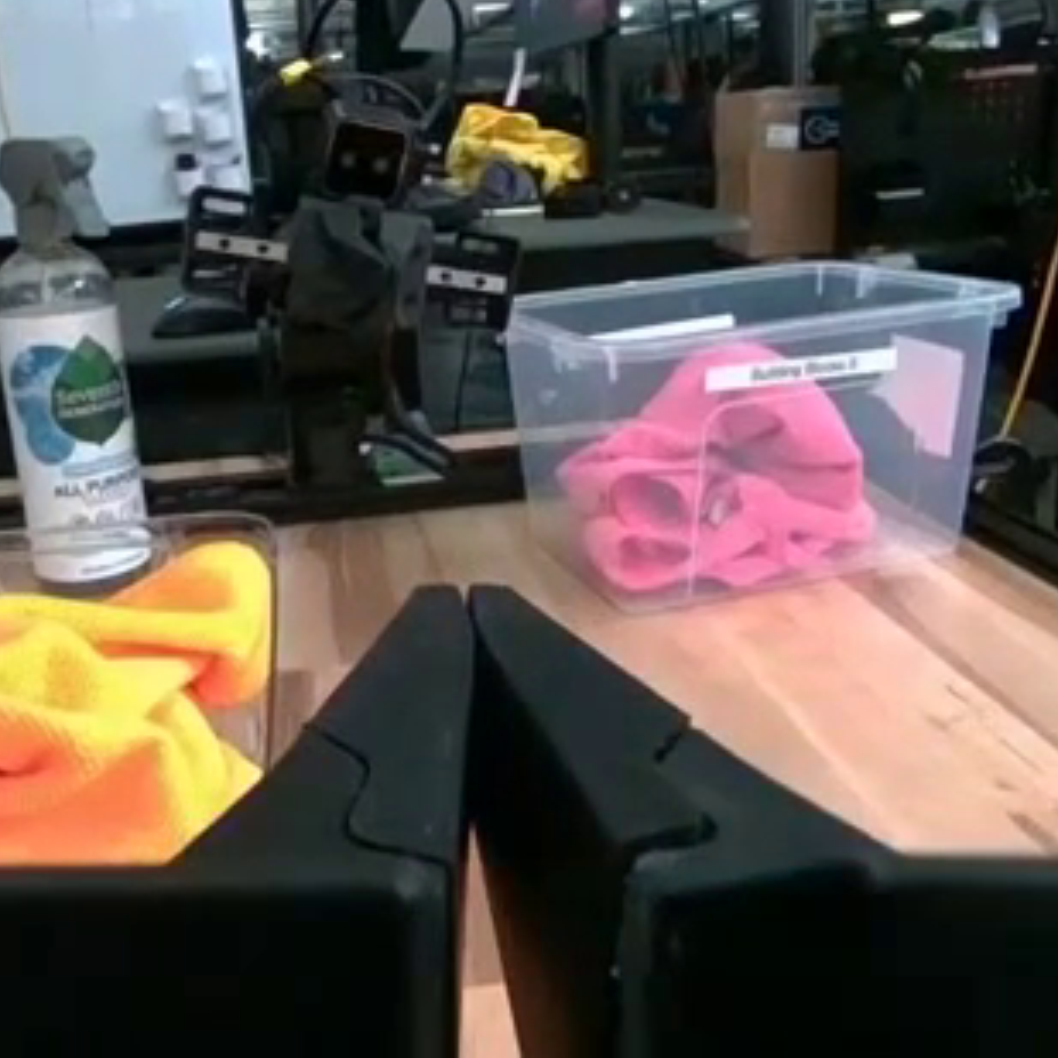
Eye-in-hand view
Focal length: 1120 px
Query: Sliding the pink towel located at (717, 491) straight sideways out of the frame, which way is the shorter trip, left or right?
Result: right
Query: Sliding the camera sideways to get the pink towel located at (717, 491) out of the shot quickest, which way should it move, right or left?
Result: left
